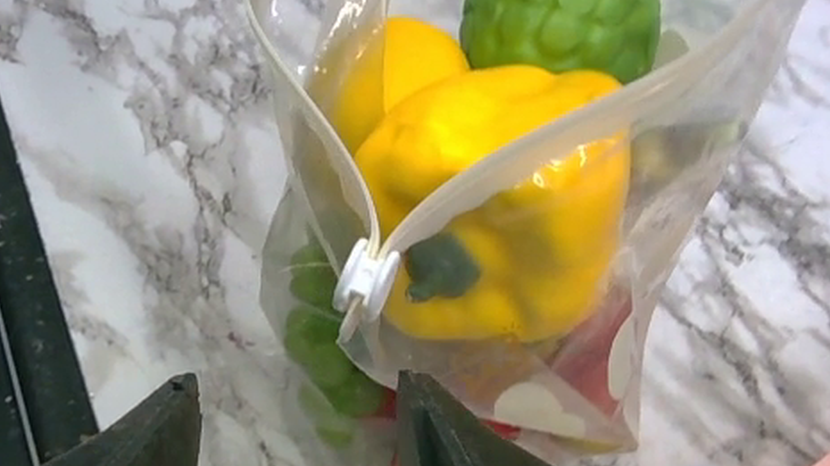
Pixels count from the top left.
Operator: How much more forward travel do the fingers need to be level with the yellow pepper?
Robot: 0.036 m
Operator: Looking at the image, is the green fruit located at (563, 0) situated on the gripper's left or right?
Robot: right
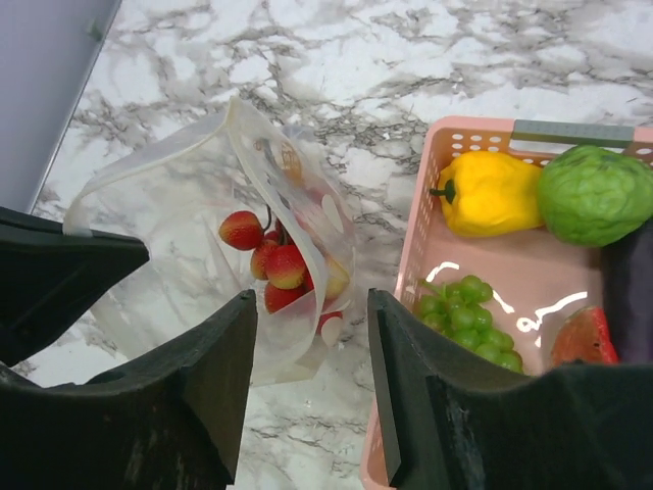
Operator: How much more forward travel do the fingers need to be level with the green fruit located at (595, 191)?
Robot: 0.116 m
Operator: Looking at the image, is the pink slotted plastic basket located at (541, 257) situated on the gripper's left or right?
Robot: right
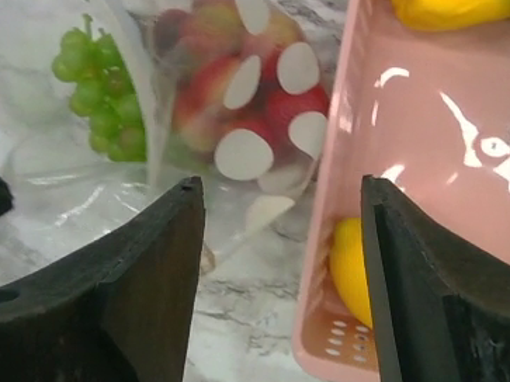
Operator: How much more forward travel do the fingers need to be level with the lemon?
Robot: 0.069 m
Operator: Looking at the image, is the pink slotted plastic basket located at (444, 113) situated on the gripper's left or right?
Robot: right
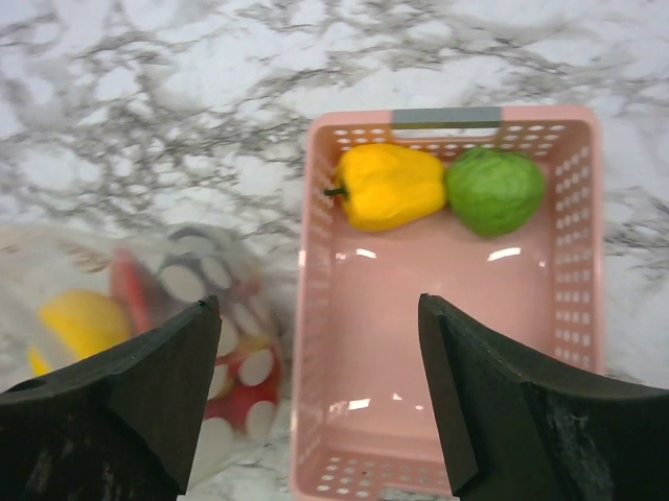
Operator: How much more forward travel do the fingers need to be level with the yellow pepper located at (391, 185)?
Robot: 0.167 m
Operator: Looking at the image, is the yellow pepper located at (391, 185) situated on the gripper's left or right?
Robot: right
